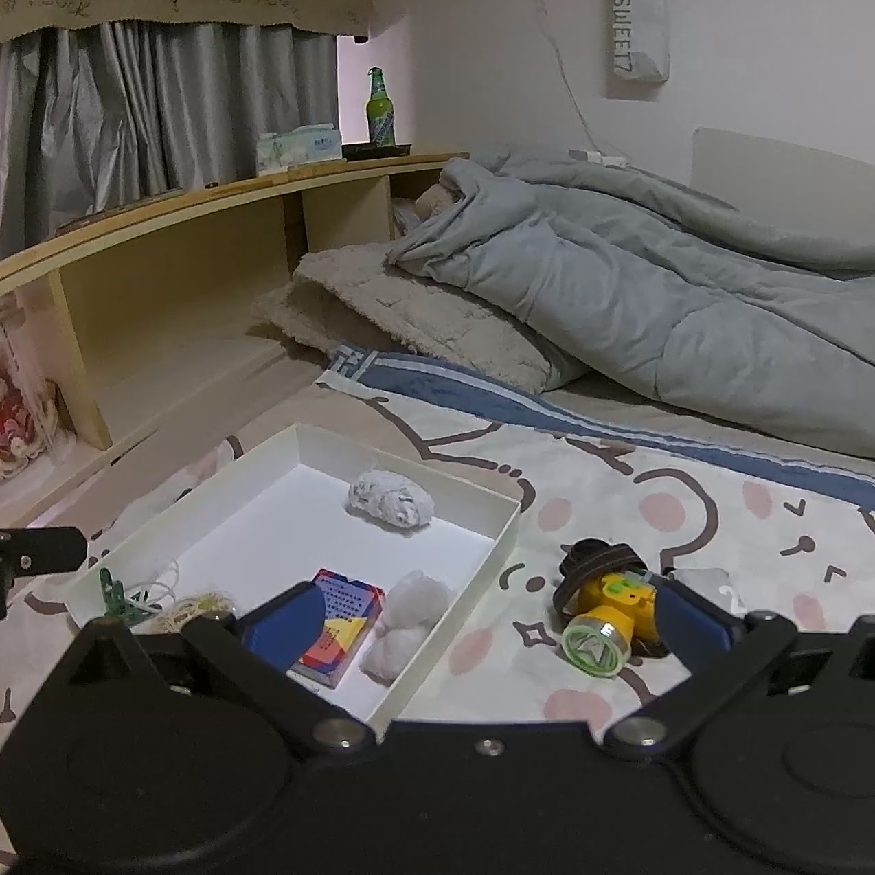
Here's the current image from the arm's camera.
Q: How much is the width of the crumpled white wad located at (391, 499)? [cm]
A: 4.7 cm
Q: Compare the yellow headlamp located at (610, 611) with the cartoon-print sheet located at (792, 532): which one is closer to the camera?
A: the yellow headlamp
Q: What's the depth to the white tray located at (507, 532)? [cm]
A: 42.2 cm
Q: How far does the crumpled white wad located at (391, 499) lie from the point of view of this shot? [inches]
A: 17.8 in
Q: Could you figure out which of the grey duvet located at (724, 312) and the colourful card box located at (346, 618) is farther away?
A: the grey duvet
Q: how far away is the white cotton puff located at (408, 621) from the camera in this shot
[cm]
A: 34.2 cm
